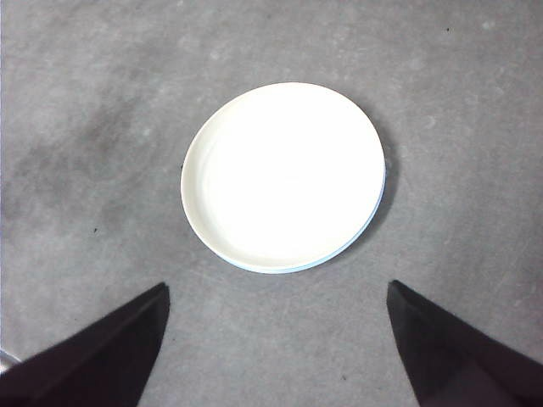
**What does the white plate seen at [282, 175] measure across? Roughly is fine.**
203mm.

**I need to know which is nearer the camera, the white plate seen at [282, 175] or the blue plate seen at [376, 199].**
The blue plate.

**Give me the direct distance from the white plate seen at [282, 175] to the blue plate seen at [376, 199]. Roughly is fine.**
105mm.

